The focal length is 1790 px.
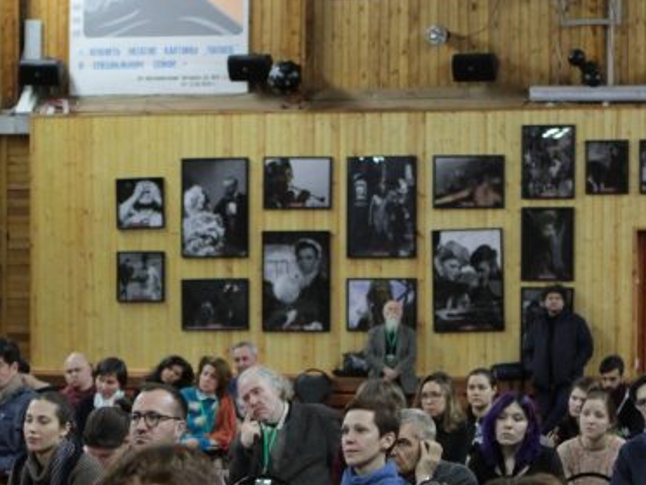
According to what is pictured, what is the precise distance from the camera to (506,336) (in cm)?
1935

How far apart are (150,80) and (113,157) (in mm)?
1068

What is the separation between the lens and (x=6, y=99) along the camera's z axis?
69.6 feet

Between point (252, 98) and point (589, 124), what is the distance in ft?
12.9

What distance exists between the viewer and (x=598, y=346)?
62.8ft

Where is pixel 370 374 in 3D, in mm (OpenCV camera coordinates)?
(513, 1417, 19171)

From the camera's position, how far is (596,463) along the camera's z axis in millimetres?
10425

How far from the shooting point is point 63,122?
20589 millimetres

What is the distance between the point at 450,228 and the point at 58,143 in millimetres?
4651

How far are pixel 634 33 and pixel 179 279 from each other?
225 inches

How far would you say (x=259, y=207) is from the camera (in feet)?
65.9

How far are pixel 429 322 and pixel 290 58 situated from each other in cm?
340

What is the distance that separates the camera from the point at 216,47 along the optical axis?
20694 millimetres

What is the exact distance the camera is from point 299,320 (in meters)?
19.9

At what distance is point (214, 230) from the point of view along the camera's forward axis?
20.2 meters

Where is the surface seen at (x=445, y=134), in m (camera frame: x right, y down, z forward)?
(1.33, -1.17, 19.53)

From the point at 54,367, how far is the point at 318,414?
1047 cm

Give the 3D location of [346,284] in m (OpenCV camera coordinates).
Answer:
(0.26, 0.46, 19.81)
